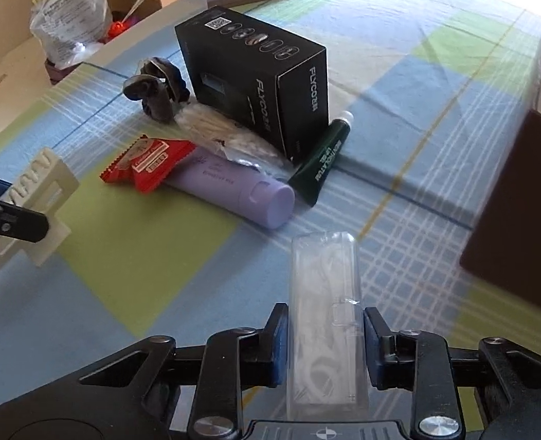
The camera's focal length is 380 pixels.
### 70 mm — is the spot at [497, 217] closer than that to the camera?
a: No
b: Yes
a: No

### Give me the direct distance from the spot at [183, 303] to the spot at [35, 23].
a: 1107 mm
b: 1965 mm
a: 1107 mm

### How far does the spot at [40, 235] sit from the spot at [336, 248]?
a: 180 mm
b: 117 mm
c: 76 mm
a: 180 mm

